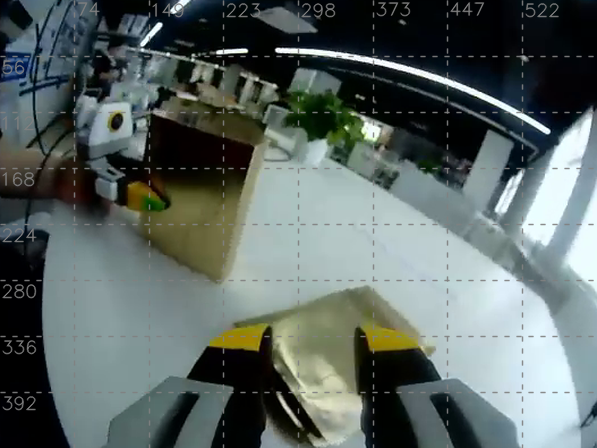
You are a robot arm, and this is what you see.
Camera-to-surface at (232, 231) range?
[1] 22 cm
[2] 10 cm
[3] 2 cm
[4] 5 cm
[1] 22 cm

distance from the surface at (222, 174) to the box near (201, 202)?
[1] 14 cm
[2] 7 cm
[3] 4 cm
[3] 4 cm

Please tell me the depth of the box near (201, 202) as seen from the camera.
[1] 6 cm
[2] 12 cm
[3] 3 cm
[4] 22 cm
[4] 22 cm

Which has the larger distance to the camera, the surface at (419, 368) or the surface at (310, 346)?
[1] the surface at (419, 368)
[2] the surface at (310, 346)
[2] the surface at (310, 346)

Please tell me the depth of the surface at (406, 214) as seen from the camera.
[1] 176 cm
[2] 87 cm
[2] 87 cm

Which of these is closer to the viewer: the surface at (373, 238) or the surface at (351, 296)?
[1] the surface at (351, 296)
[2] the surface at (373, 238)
[1] the surface at (351, 296)

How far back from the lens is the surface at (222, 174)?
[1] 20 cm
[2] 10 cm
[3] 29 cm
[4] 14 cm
[1] 20 cm

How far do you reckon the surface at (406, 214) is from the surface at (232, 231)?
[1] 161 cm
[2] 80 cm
[2] 80 cm

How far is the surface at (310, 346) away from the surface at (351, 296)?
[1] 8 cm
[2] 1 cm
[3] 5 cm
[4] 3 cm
[1] 8 cm

